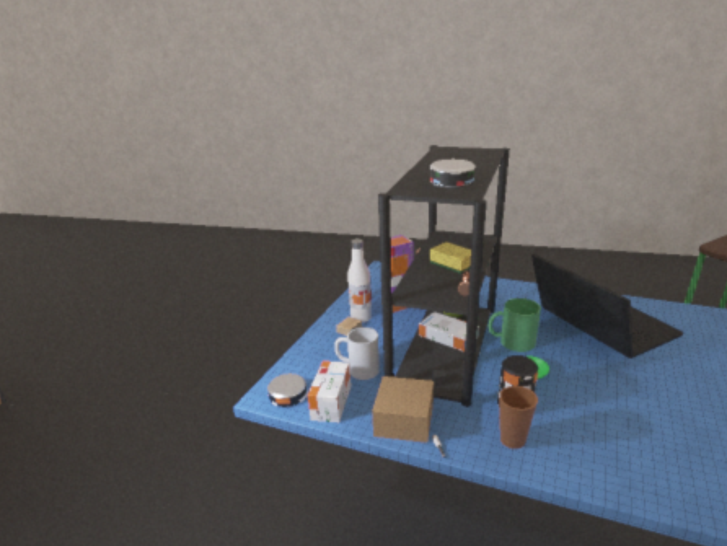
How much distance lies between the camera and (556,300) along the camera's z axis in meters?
1.330

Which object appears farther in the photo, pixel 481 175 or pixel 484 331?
pixel 484 331

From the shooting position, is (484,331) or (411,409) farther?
(484,331)

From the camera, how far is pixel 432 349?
124.4 centimetres

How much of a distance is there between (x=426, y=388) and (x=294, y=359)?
0.386 meters

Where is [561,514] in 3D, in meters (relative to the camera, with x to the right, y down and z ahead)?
(0.638, 0.778, 1.534)

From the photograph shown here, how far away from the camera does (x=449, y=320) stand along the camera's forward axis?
1.299 m

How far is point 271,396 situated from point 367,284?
1.382ft

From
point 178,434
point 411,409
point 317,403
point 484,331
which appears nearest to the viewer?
point 411,409

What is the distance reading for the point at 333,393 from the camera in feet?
3.338

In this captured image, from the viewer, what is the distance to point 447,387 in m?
1.107

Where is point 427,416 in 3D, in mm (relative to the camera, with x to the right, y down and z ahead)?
(124, 277, 941)

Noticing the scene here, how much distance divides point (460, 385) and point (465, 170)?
478mm

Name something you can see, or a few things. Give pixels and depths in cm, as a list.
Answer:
- bottle (359, 284): 134.8 cm
- can (287, 390): 108.7 cm
- box (403, 409): 96.1 cm

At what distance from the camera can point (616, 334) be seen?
117.3cm

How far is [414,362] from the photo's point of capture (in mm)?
1198

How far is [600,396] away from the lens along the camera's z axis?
1062 millimetres

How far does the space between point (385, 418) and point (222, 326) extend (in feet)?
6.295
